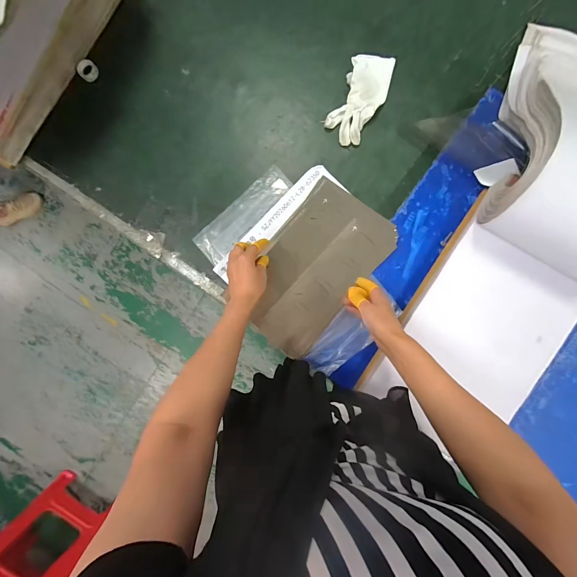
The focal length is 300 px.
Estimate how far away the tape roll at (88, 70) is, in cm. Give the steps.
Opposite edges: (78, 61), (96, 79)
Real size ≈ 5.2 cm
Size in the image = √((96 - 78)² + (79 - 61)²) = 25 px
Depth = focal length · real size / size in the image = 300 · 5.2 / 25 = 62.4 cm
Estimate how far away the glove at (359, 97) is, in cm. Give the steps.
Opposite edges: (379, 56), (341, 146)
Real size ≈ 18.7 cm
Size in the image = √((379 - 341)² + (146 - 56)²) = 98 px
Depth = focal length · real size / size in the image = 300 · 18.7 / 98 = 57.2 cm
